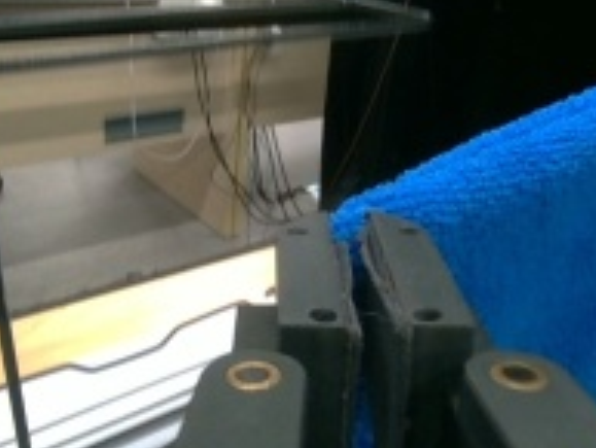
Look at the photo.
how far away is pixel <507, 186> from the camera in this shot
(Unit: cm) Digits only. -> 14.7
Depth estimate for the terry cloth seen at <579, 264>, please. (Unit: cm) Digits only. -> 16.8
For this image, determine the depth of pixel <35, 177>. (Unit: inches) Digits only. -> 85.7
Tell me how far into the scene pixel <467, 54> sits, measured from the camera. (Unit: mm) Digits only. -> 1621
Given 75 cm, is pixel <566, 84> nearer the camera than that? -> No.
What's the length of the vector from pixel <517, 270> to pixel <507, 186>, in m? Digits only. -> 0.021
